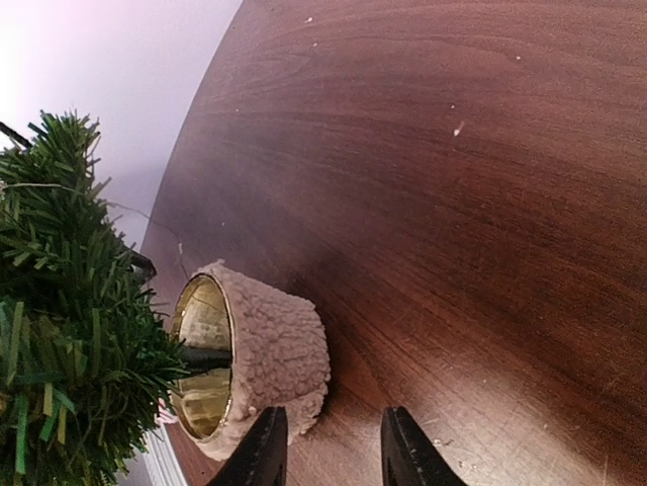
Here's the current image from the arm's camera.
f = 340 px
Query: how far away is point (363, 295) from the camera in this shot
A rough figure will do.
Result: Approximately 7 in
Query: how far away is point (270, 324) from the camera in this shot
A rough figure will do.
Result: Approximately 6 in
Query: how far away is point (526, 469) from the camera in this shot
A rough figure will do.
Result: Approximately 4 in
